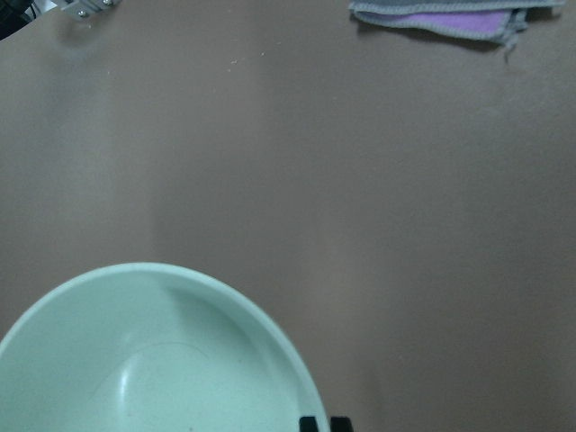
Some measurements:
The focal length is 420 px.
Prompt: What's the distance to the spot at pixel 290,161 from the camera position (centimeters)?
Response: Roughly 32.8 cm.

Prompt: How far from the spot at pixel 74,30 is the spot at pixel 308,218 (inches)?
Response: Roughly 13.4 in.

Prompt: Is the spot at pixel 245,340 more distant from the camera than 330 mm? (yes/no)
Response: no

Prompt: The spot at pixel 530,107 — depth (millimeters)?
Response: Somewhere near 267 mm.

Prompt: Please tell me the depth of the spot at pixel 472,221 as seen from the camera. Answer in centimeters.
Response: Close to 27.2 cm.

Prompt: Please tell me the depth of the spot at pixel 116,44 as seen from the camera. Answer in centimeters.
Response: Maybe 41.7 cm.

